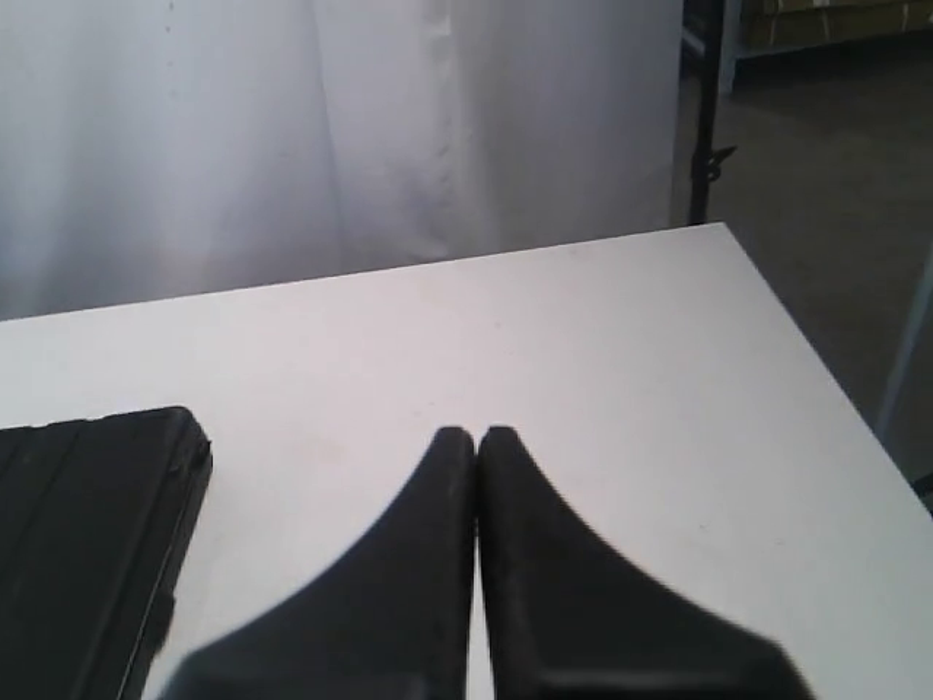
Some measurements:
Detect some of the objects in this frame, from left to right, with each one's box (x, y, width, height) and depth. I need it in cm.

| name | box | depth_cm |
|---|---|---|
| black case | [0, 408, 211, 292] | 41.7 |
| gray curtain | [0, 0, 681, 318] | 79.1 |
| black metal stand | [688, 0, 48, 225] | 91.8 |

